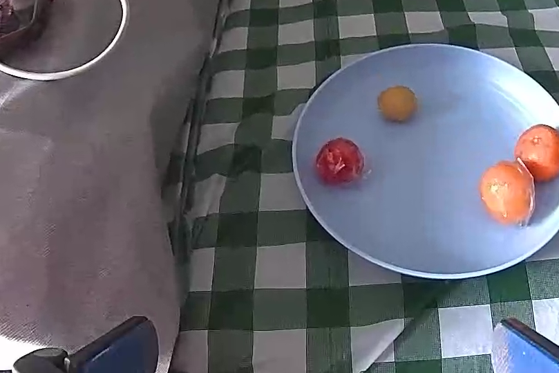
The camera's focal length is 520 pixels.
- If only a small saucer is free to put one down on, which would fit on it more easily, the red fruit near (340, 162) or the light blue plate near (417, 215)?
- the red fruit
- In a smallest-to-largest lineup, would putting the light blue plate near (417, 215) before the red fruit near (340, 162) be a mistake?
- yes
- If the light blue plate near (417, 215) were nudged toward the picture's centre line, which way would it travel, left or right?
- left
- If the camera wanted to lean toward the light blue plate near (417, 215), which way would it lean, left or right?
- right
